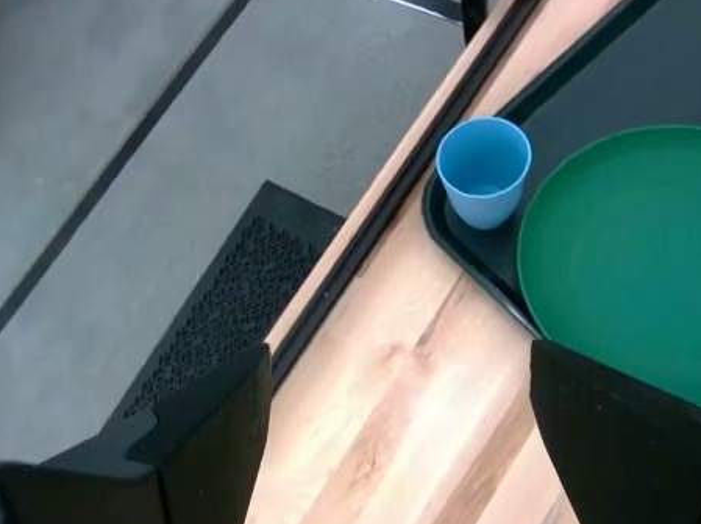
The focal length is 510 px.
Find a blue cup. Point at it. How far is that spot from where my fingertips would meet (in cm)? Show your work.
Where the fingertips would meet: pixel (398, 365), depth ≈ 11.0 cm
Blue cup: pixel (483, 152), depth ≈ 47.5 cm
Forward = object depth − fingertip depth = 47.5 − 11.0 = 36.5 cm
Right of the fingertips ≈ 11.4 cm
Down from the fingertips ≈ -13.6 cm
Total distance = √(forward² + right² + down²) = √(36.5² + 11.4² + (-13.6)²) = 40.6 cm
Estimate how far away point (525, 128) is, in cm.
54.3
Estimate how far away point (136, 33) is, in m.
2.027
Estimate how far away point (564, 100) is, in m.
0.541
